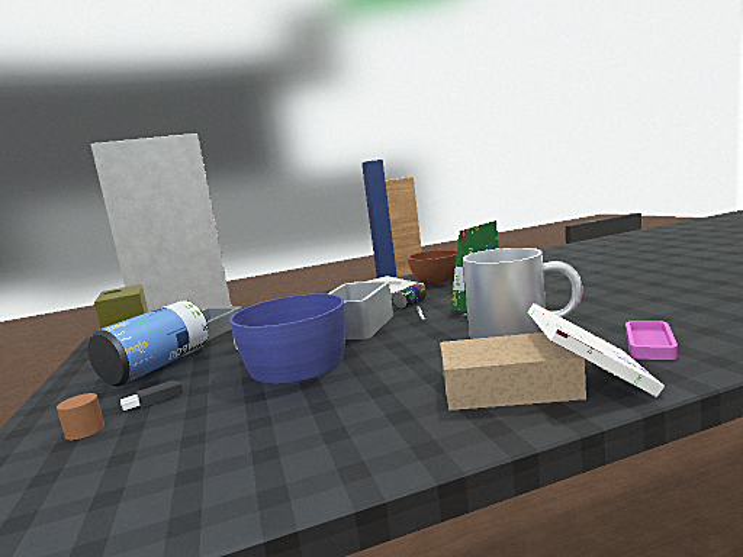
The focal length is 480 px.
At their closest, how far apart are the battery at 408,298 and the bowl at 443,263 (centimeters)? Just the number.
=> 7.4
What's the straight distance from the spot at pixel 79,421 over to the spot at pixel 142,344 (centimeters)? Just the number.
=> 12.5
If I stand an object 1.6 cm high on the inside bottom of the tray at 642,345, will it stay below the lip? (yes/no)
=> no
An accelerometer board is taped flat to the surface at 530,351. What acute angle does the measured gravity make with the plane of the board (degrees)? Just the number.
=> 90
